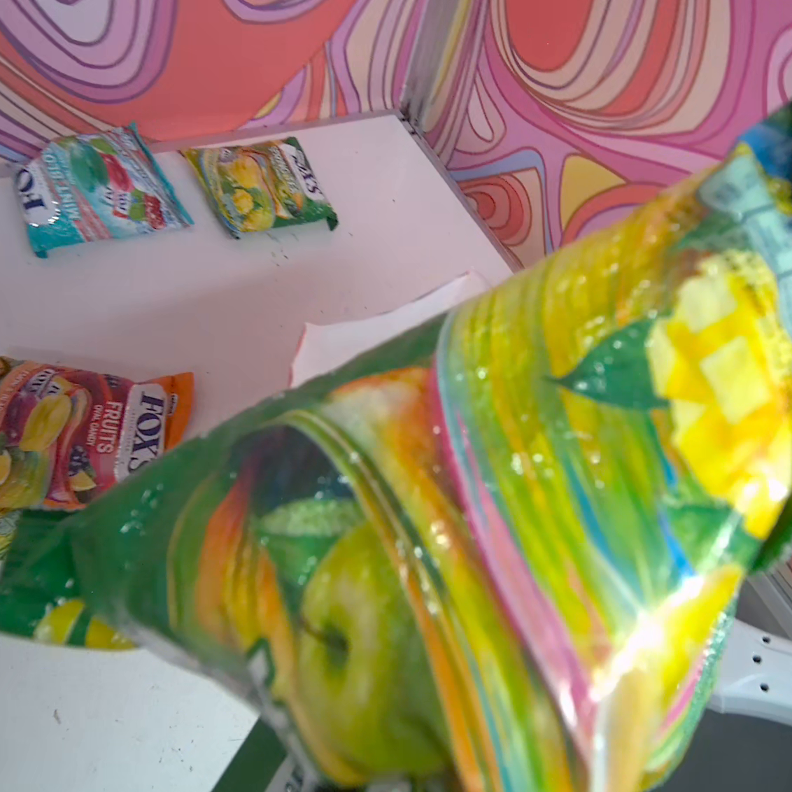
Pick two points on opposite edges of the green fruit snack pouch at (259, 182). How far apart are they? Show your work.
Physical span ~ 11.2 cm
Edge pixels: (255, 144), (265, 230)
Span in the image = sqrt((265 - 255)**2 + (230 - 144)**2) = 87 px
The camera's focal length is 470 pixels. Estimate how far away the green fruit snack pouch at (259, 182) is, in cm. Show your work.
Depth = focal length * physical span / span in the image = 470 * 11.2 / 87 = 60.5 cm
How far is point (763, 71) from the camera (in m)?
0.453
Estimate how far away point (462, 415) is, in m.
0.060
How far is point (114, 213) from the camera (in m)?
0.502
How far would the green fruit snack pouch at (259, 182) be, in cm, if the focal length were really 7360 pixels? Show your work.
Depth = focal length * physical span / span in the image = 7360 * 11.2 / 87 = 947.5 cm
